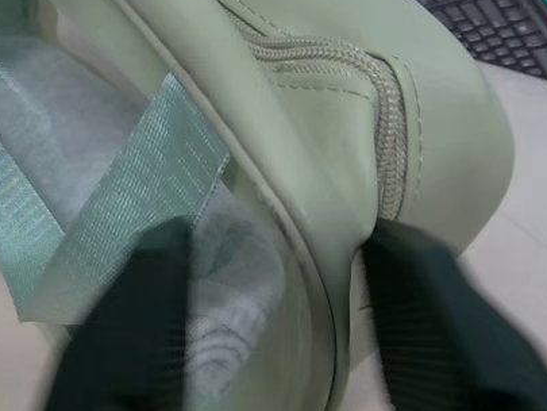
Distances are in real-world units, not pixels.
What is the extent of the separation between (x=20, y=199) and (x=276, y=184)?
4.04 inches

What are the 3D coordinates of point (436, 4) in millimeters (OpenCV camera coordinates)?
(120, -147, 394)

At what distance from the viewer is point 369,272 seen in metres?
0.092

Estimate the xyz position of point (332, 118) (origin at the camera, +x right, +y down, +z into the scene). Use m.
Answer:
(0.011, -0.016, 0.098)

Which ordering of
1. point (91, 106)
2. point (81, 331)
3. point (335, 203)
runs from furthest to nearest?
1. point (91, 106)
2. point (335, 203)
3. point (81, 331)

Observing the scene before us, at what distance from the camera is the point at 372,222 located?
3.73 inches

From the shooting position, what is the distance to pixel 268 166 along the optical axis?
8.3 cm

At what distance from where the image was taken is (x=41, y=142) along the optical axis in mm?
158

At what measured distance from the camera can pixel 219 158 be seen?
8.7cm

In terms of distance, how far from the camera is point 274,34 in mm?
110

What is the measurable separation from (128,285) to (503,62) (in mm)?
416

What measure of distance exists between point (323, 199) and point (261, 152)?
13 millimetres

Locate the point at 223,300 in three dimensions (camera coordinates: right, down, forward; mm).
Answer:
(-9, 17, 97)

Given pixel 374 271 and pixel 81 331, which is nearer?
pixel 81 331

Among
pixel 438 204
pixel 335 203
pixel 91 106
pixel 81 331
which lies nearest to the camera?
pixel 81 331

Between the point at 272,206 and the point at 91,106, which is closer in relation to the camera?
the point at 272,206

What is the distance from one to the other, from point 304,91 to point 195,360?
54 millimetres

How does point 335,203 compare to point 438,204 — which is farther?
point 438,204

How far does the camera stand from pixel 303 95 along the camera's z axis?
10.0 cm

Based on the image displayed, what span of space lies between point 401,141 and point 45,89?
0.123m

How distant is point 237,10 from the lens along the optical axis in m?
0.118

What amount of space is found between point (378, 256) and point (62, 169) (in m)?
0.105

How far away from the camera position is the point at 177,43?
3.41 inches
